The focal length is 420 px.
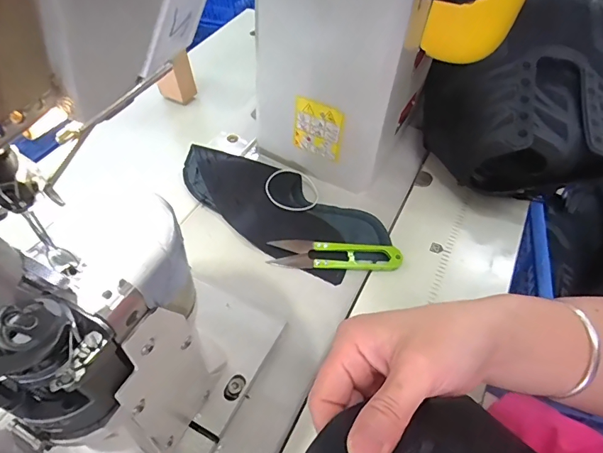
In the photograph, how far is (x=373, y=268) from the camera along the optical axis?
0.383 m

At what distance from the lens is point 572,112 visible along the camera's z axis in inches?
16.26

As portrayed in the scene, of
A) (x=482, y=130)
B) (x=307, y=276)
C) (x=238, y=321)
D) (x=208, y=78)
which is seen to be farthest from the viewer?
(x=208, y=78)

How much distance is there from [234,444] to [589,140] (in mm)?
399

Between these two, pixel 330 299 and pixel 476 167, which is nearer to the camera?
pixel 330 299

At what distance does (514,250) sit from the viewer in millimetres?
389

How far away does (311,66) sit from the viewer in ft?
1.167

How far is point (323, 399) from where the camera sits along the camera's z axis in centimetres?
21.7

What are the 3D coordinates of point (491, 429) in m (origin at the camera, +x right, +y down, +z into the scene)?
(0.122, 0.130, 0.272)

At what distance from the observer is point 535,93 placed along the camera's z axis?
0.426 m

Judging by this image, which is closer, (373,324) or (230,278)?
(373,324)

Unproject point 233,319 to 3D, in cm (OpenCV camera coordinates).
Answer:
(-5.5, 7.5, 33.9)

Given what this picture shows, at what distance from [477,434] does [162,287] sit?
20.8 centimetres

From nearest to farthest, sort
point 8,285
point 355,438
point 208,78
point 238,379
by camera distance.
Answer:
point 8,285
point 355,438
point 238,379
point 208,78

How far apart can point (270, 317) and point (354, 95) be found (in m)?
0.199

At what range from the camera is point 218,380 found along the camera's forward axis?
305 mm

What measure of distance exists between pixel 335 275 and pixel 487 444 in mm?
171

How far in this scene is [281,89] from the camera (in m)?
0.387

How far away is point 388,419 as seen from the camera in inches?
7.77

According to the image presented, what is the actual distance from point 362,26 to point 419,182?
0.650 feet

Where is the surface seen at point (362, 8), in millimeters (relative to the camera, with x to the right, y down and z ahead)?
(43, -155, 300)

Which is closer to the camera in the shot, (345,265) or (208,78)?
(345,265)

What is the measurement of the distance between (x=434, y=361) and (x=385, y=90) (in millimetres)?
225
